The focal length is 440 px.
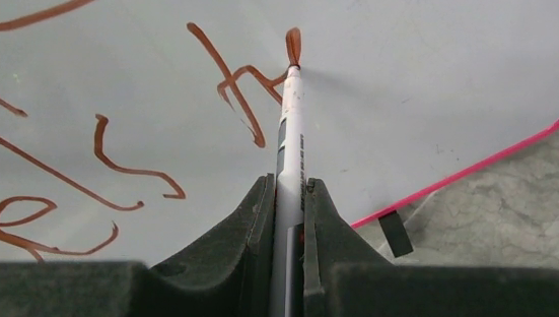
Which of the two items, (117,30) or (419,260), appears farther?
(419,260)

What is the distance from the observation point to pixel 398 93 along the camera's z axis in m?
0.197

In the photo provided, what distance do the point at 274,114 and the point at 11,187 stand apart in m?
0.119

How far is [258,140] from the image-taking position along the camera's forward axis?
0.206 m

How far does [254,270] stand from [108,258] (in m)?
0.197

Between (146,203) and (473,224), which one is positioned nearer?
(146,203)

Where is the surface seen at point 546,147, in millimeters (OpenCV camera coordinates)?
(171, -7, 269)

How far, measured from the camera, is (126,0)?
0.471ft

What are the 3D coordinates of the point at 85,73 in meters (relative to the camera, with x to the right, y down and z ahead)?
(-0.070, -0.031, 0.162)

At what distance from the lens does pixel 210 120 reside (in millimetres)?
191

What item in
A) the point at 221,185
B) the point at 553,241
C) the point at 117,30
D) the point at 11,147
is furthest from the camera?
the point at 553,241

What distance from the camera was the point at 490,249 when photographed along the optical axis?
0.904ft

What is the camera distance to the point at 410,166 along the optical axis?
24.3 centimetres

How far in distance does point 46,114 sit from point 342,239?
0.442 feet

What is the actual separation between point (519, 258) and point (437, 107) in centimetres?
12.9

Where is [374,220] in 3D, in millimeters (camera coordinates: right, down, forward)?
(65, 42, 297)

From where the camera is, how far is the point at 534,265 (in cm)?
26.7

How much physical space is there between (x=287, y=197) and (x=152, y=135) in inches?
3.40

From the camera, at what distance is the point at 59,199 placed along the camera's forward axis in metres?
0.212

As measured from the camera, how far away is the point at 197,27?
15.6 centimetres

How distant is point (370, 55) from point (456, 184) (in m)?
0.147

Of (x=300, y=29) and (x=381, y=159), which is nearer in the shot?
(x=300, y=29)

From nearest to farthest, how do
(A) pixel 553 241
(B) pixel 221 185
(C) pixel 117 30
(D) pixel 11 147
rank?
(C) pixel 117 30, (D) pixel 11 147, (B) pixel 221 185, (A) pixel 553 241
